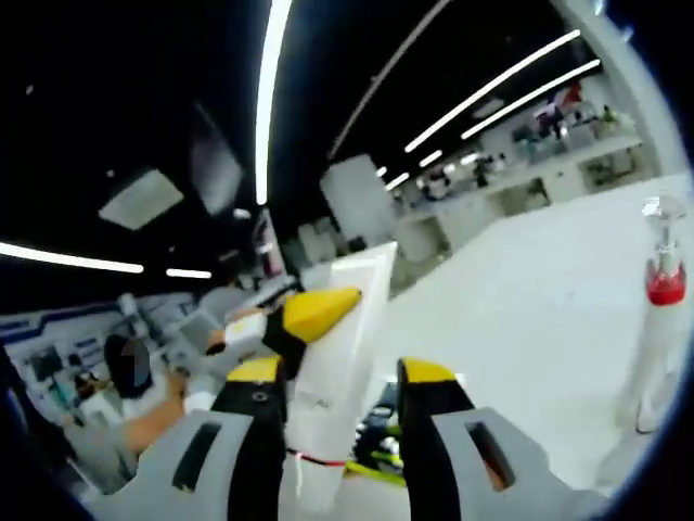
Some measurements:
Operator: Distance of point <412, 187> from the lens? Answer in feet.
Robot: Around 15.1 feet.
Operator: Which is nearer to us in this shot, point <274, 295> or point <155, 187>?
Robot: Going with point <274, 295>.
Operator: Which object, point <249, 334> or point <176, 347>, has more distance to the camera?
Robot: It's point <176, 347>.
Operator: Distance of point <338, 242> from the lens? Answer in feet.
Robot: Around 17.1 feet.
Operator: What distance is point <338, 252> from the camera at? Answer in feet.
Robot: Maybe 17.1 feet.
